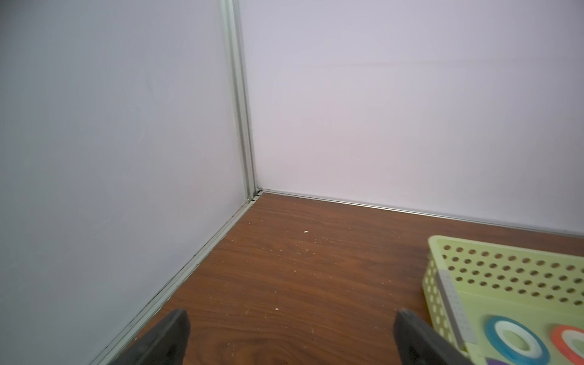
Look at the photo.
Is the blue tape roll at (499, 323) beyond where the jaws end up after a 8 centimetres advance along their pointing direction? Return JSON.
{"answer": true}

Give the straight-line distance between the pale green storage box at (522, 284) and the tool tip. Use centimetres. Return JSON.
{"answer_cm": 37.5}

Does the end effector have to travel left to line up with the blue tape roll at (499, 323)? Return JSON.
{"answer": false}

